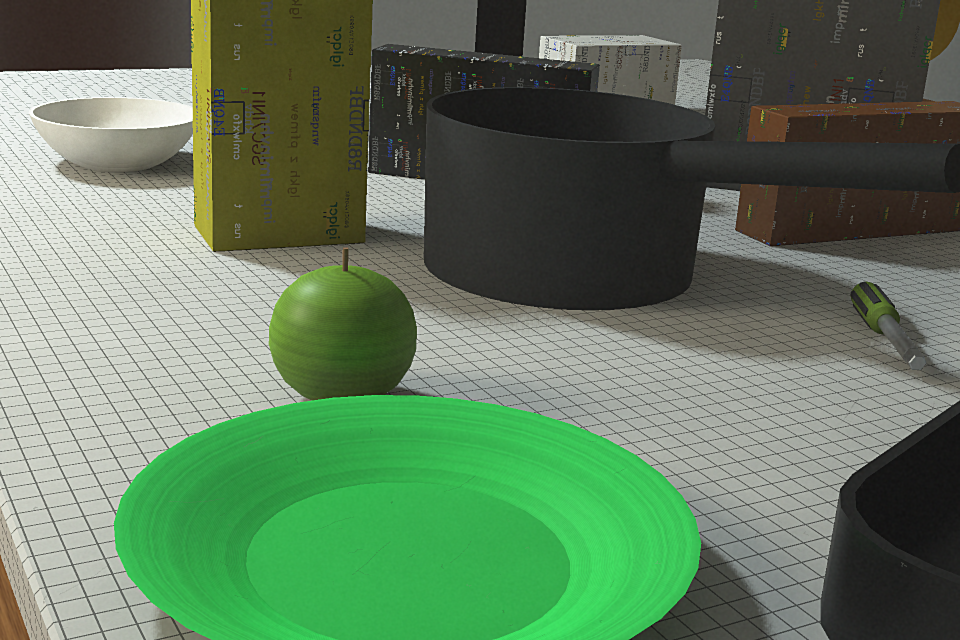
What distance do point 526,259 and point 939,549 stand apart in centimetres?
29.7

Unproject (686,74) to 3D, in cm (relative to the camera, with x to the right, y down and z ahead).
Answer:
(25.8, -30.6, 158.4)

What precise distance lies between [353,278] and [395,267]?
21.6 centimetres

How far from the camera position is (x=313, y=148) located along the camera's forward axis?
76.8 centimetres

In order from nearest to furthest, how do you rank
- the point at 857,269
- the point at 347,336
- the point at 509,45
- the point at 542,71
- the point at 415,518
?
the point at 415,518
the point at 347,336
the point at 857,269
the point at 542,71
the point at 509,45

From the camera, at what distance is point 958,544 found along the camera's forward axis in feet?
1.543

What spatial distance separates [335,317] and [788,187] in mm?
419

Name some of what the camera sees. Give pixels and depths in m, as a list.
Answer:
- screwdriver (885, 321): 0.681 m
- plate (405, 526): 0.456 m

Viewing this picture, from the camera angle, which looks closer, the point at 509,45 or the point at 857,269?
the point at 857,269

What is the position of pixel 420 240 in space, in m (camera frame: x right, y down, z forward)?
(-0.038, -0.051, 0.817)

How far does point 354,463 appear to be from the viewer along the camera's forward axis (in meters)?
0.492

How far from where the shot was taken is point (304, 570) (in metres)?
0.424

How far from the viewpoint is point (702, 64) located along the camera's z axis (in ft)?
5.511

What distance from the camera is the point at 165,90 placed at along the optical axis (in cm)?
126.3

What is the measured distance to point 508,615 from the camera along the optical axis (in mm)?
406

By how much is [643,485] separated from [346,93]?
38.6 cm

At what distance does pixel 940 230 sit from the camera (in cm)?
91.4

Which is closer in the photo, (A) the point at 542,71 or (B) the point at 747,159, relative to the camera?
(B) the point at 747,159
